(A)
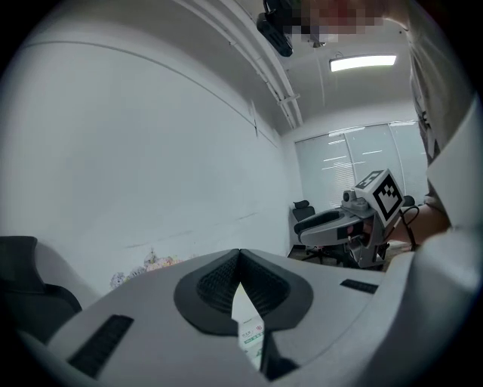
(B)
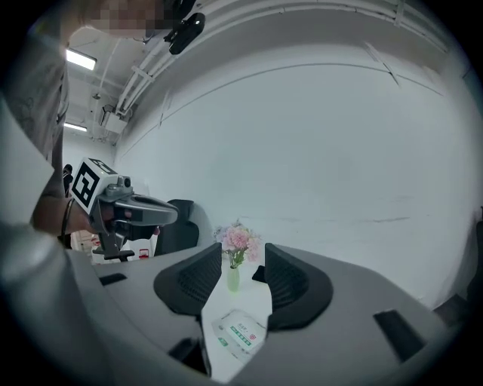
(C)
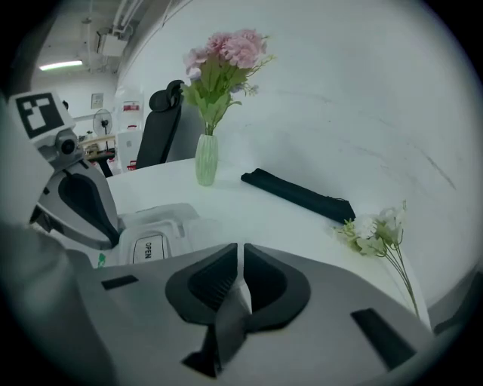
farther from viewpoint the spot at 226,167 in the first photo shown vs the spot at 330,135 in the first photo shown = the spot at 330,135 in the first photo shown
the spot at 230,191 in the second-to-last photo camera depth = 68 cm
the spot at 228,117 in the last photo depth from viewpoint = 44 cm
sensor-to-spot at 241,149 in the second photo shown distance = 66 cm
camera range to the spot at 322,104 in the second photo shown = 48 cm
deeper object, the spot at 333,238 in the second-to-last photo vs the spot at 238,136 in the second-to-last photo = the spot at 238,136 in the second-to-last photo
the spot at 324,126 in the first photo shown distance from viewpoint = 162 cm
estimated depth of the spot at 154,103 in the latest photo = 49 cm
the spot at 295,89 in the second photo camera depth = 53 cm
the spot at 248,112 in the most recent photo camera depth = 38 cm
